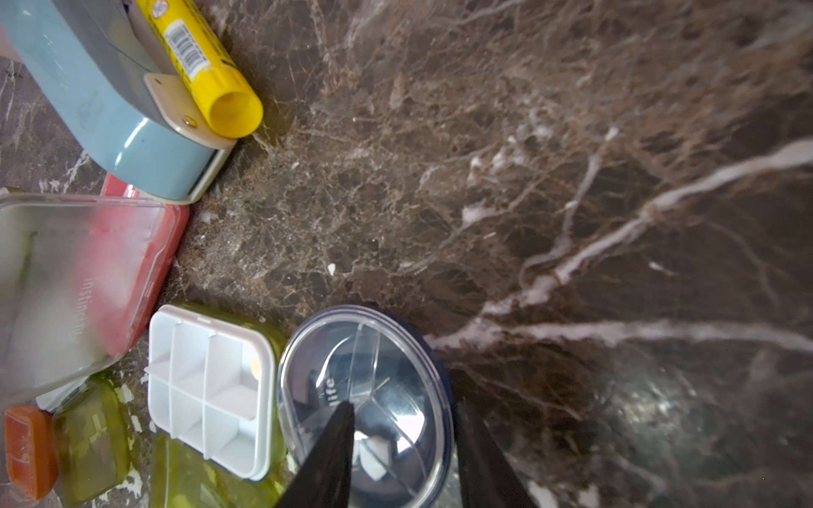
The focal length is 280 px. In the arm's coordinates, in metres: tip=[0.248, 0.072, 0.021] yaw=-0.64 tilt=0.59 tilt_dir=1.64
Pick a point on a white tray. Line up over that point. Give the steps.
White tray: pixel (206, 382)
Where the gripper would land: (407, 413)
Error right in the image ≈ -0.103 m
Error up in the image ≈ -0.008 m (as if seen from straight overhead; perspective puts the point's pixel above the landing spot)
Image right, in the arm's axes = (cos(yaw), sin(yaw)) = (cos(-0.64), sin(-0.64)) = (0.802, -0.597)
Image up, in the arm's axes = (-sin(yaw), cos(yaw)) = (0.597, 0.802)
Move = error right * image right + error up * image up = -0.103 * (0.802, -0.597) + (-0.008) * (0.597, 0.802) = (-0.087, 0.055) m
Goal = tip + move = (0.248, 0.072) + (-0.087, 0.055) = (0.161, 0.127) m
Distance to move = sqrt((-0.087)^2 + 0.055^2) = 0.103 m
Lined up before the move (within 0.02 m)? 0.103 >= 0.02, so no
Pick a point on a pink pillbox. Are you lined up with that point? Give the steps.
Pink pillbox: pixel (171, 246)
Where the gripper would land: (407, 413)
Error right in the image ≈ -0.152 m
Error up in the image ≈ 0.053 m
Image right, in the arm's axes = (cos(yaw), sin(yaw)) = (cos(-0.64), sin(-0.64)) = (0.802, -0.597)
Image up, in the arm's axes = (-sin(yaw), cos(yaw)) = (0.597, 0.802)
Move = error right * image right + error up * image up = -0.152 * (0.802, -0.597) + 0.053 * (0.597, 0.802) = (-0.090, 0.133) m
Goal = tip + move = (0.248, 0.072) + (-0.090, 0.133) = (0.158, 0.205) m
Distance to move = sqrt((-0.090)^2 + 0.133^2) = 0.161 m
Lined up (within 0.02 m)? 0.161 >= 0.02, so no
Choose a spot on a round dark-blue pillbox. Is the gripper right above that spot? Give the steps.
Round dark-blue pillbox: pixel (373, 352)
Where the gripper would land: (407, 413)
Error right in the image ≈ -0.014 m
Error up in the image ≈ 0.018 m
Image right, in the arm's axes = (cos(yaw), sin(yaw)) = (cos(-0.64), sin(-0.64)) = (0.802, -0.597)
Image up, in the arm's axes = (-sin(yaw), cos(yaw)) = (0.597, 0.802)
Move = error right * image right + error up * image up = -0.014 * (0.802, -0.597) + 0.018 * (0.597, 0.802) = (0.000, 0.023) m
Goal = tip + move = (0.248, 0.072) + (0.000, 0.023) = (0.248, 0.095) m
Distance to move = sqrt(0.000^2 + 0.023^2) = 0.023 m
Lined up (within 0.02 m)? 0.023 >= 0.02, so no
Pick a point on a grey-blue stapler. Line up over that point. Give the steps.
Grey-blue stapler: pixel (109, 118)
Where the gripper would land: (407, 413)
Error right in the image ≈ -0.118 m
Error up in the image ≈ 0.100 m
Image right, in the arm's axes = (cos(yaw), sin(yaw)) = (cos(-0.64), sin(-0.64)) = (0.802, -0.597)
Image up, in the arm's axes = (-sin(yaw), cos(yaw)) = (0.597, 0.802)
Move = error right * image right + error up * image up = -0.118 * (0.802, -0.597) + 0.100 * (0.597, 0.802) = (-0.035, 0.151) m
Goal = tip + move = (0.248, 0.072) + (-0.035, 0.151) = (0.213, 0.223) m
Distance to move = sqrt((-0.035)^2 + 0.151^2) = 0.155 m
Lined up before the move (within 0.02 m)? 0.155 >= 0.02, so no
